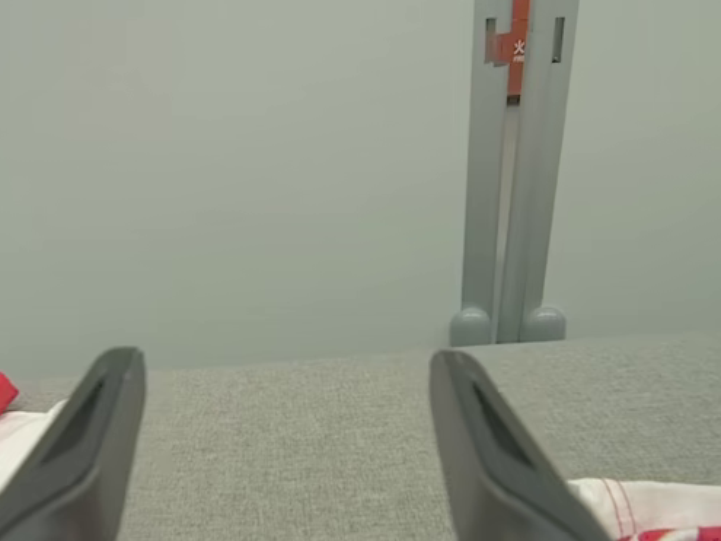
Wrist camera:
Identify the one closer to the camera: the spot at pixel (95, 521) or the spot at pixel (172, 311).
It's the spot at pixel (95, 521).

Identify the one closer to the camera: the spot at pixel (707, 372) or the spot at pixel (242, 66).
It's the spot at pixel (707, 372).

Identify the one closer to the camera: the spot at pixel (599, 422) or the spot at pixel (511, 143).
It's the spot at pixel (599, 422).

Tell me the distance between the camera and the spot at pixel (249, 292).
It's roughly 26.6 in from the lens.

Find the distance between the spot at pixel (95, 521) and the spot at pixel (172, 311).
Around 24.3 in.

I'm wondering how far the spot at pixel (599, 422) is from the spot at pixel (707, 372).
About 3.2 in, straight-line.

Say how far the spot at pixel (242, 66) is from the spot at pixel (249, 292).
It comes to 8.1 in.

